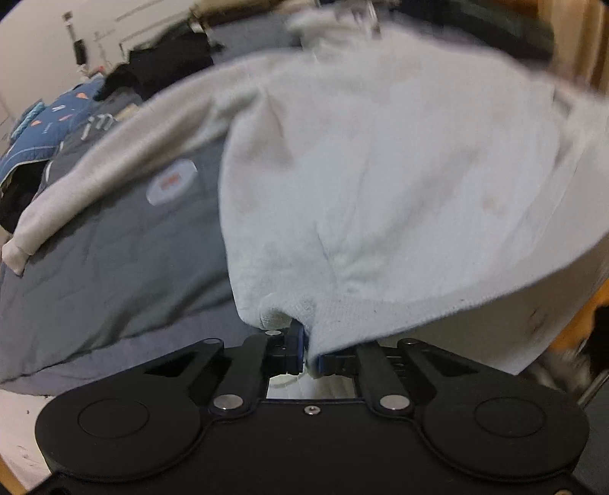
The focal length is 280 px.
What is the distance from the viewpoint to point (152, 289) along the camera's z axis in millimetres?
220

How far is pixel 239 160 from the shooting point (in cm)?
25.3

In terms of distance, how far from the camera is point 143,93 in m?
0.495

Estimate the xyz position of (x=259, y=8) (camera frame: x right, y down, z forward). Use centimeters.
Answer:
(-27.4, -123.1, 103.6)

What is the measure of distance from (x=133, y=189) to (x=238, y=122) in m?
0.161

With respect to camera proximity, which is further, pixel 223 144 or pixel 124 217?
pixel 223 144

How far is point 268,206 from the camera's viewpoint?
0.762 ft

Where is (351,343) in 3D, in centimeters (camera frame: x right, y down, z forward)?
(1.4, 3.4, 10.1)

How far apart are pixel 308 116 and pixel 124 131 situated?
0.260m

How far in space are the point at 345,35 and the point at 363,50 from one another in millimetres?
61

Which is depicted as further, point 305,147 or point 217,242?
point 305,147

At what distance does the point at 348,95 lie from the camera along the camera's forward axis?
341 millimetres

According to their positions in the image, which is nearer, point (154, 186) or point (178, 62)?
point (154, 186)

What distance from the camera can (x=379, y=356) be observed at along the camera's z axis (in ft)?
0.283

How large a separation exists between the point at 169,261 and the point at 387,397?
0.227 metres

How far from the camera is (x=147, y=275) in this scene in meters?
0.226

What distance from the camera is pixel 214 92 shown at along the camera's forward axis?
38.3 centimetres

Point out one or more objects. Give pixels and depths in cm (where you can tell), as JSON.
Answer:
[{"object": "white hoodie", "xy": [381, 183]}, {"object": "bed", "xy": [114, 274], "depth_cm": 23.1}]
